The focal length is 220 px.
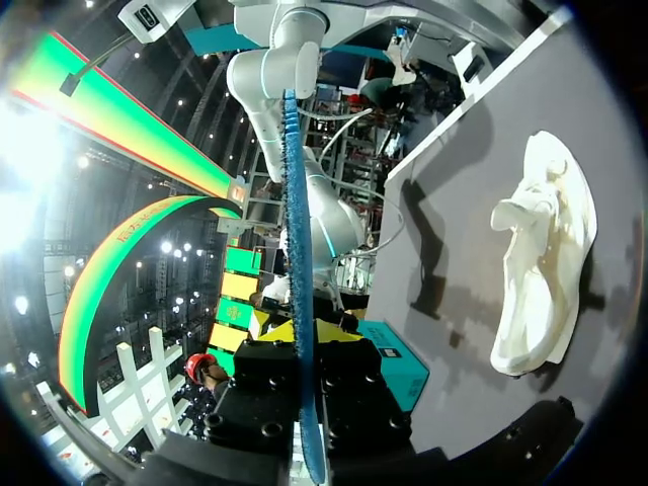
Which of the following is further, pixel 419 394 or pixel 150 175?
pixel 150 175

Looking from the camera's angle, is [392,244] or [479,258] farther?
[392,244]

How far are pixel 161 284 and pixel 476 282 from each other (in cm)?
581.4

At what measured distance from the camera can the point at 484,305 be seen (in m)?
0.278

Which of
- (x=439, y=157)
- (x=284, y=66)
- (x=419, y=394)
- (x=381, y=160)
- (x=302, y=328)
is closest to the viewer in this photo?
(x=302, y=328)

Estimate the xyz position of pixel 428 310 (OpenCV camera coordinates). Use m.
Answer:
(0.279, 0.169, 0.464)

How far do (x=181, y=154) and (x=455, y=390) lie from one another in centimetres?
483.1

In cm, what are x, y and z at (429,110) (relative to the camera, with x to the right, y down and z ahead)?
(117.9, -137.5, 170.3)

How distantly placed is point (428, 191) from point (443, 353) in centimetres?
44.4

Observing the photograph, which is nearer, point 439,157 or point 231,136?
point 439,157

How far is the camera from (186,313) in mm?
5288

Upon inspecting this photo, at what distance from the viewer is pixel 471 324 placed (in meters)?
0.300

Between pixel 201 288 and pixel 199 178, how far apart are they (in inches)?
142.74

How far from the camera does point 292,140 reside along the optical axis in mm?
84

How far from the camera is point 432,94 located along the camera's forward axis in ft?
5.006

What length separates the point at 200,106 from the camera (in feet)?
13.537

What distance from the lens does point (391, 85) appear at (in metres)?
1.985

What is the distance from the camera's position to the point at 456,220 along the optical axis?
411 millimetres

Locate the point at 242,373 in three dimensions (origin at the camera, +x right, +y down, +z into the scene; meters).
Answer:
(-0.029, 0.050, 0.068)

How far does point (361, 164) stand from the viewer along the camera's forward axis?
274.9cm

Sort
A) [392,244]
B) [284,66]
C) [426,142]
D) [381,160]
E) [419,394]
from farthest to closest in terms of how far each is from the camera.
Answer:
1. [381,160]
2. [392,244]
3. [426,142]
4. [419,394]
5. [284,66]

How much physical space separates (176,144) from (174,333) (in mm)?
4957

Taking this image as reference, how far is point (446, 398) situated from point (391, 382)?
0.132m
